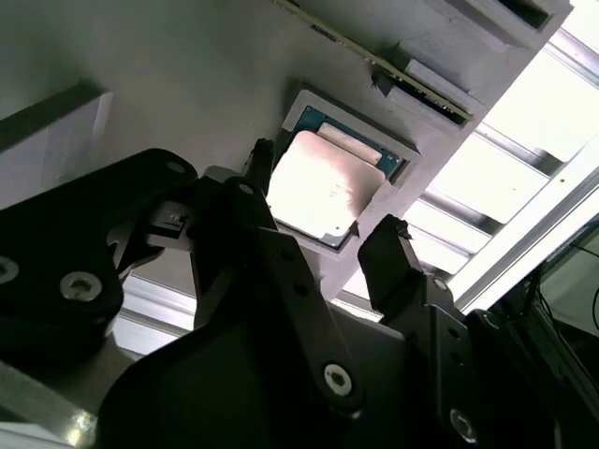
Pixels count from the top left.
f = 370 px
[INFO] true distance the spot at (x=211, y=122) to the spot at (x=245, y=360): 0.117 m
[INFO] true distance the spot at (x=393, y=413) to the spot at (x=585, y=206): 0.178 m
[INFO] true distance the spot at (x=236, y=117) to the spot at (x=168, y=185): 0.071 m
[INFO] the spot at (x=393, y=413) observed depth: 0.068 m
[INFO] the spot at (x=168, y=185) depth beyond the spot at (x=245, y=360): 0.029 m
[INFO] farther of the spot at (x=585, y=206) and the spot at (x=211, y=122): the spot at (x=585, y=206)
